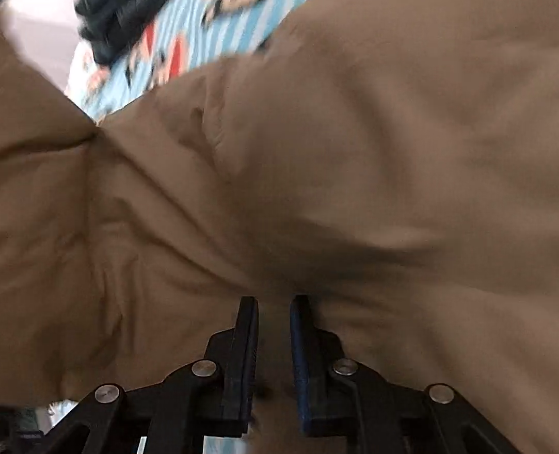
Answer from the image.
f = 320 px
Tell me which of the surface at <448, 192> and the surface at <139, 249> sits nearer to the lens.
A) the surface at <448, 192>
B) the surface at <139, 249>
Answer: A) the surface at <448, 192>
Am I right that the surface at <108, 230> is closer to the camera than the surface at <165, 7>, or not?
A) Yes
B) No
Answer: A) Yes
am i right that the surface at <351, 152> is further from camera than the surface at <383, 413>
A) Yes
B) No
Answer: A) Yes
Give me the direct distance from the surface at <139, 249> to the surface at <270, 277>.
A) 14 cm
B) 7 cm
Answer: B) 7 cm
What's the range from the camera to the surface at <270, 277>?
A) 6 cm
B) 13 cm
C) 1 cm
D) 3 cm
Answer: B) 13 cm
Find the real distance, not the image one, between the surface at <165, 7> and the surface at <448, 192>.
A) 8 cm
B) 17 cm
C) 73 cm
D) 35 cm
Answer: D) 35 cm
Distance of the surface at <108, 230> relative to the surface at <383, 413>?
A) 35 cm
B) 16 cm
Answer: B) 16 cm
